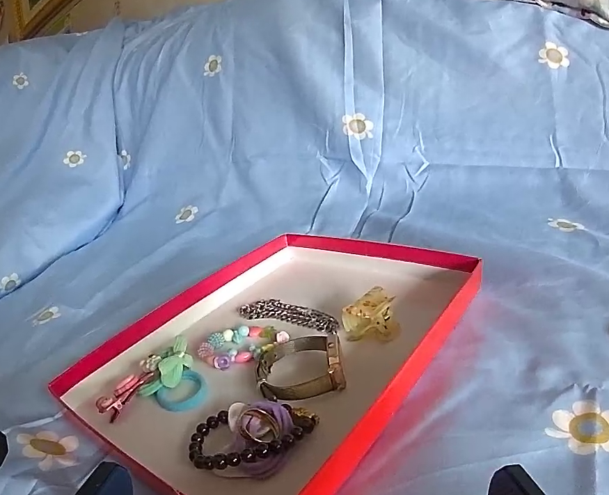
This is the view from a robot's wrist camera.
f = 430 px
Give the depth of the spot at x=41, y=459 relative to the camera. (in centimetres)
Answer:
20.4 cm
Which is nearest the camera out of the spot at x=370, y=426 and the spot at x=81, y=195?
Answer:
the spot at x=370, y=426
Tell me which of the spot at x=65, y=350 and the spot at x=153, y=418 sits nearer to the lens.
Answer:
the spot at x=153, y=418
the depth at the spot at x=321, y=0 in centimetres?
Answer:
66.0 cm
More than 13 cm between the camera and the spot at x=562, y=279? Reply YES or NO.
Answer:
YES
How long would a straight line from the spot at x=321, y=0 to the spot at x=370, y=426 be in centimetres?
Answer:
70.3 cm
